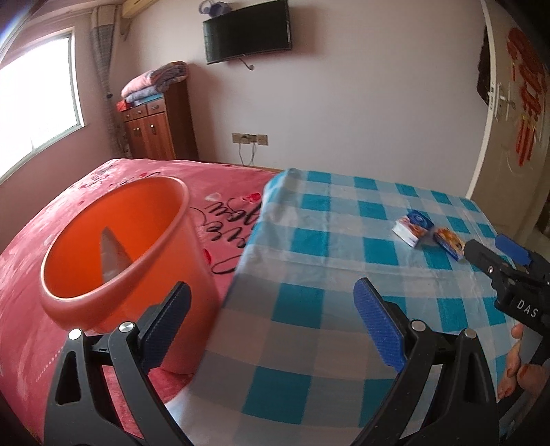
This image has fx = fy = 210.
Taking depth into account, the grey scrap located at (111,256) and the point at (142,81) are 72 in apart.
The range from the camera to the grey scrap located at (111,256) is 8 in.
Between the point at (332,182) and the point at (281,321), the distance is 14 in.
